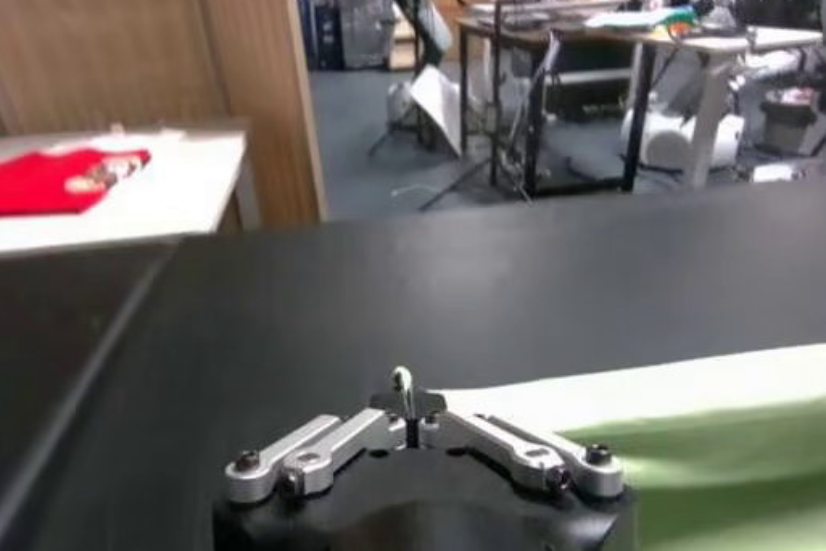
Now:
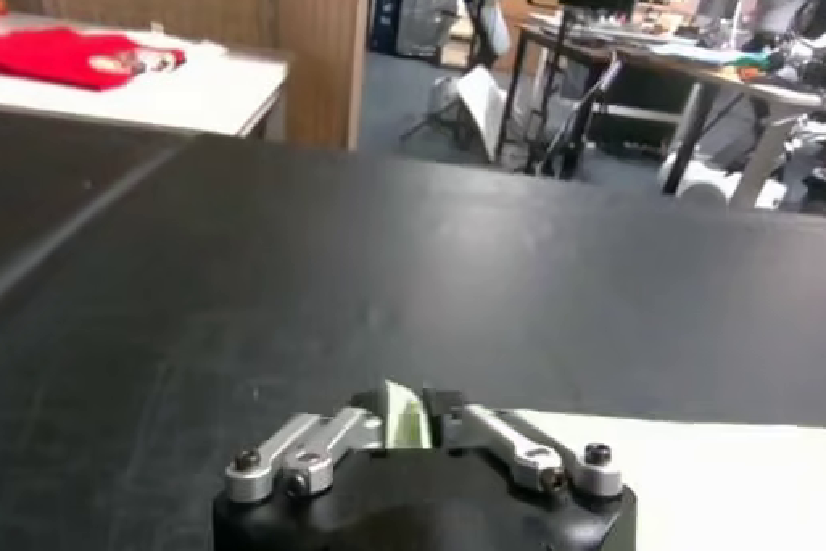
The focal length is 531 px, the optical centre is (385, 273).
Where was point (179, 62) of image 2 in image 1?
[145, 161]
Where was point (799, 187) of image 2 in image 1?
[757, 115]
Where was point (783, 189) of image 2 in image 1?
[741, 121]
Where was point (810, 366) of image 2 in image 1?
[742, 346]
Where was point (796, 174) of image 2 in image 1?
[752, 100]
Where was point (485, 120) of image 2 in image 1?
[444, 117]
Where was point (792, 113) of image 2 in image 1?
[728, 58]
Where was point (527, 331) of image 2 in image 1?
[497, 373]
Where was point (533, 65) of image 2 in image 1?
[479, 54]
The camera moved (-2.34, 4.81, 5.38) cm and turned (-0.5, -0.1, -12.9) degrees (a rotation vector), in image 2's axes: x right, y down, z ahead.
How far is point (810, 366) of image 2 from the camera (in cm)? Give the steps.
In image 1: (742, 346)
Lens distortion: small
Corrected for the turn = (742, 346) rotated by (0.5, 0.1, 12.9) degrees = (718, 419)
Shift in x = 718 - 810 = -92 px
Pixels from centre = 718 - 385 = 333 px
Depth = (focal length · move right - pixels from centre · move ahead) / shift = (531 · (-2.34) - 333 · 5.38) / (-92) = (-1242.54 - 1791.54) / (-92) = -3034.08 / (-92) = 33.0 cm
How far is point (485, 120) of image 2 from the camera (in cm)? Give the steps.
In image 1: (444, 117)
Lens distortion: small
Corrected for the turn = (444, 117) rotated by (0.5, 0.1, 12.9) degrees = (479, 129)
Shift in y = 129 - 120 = 9 px, too small to triangulate
Depth ≈ 313.6 cm
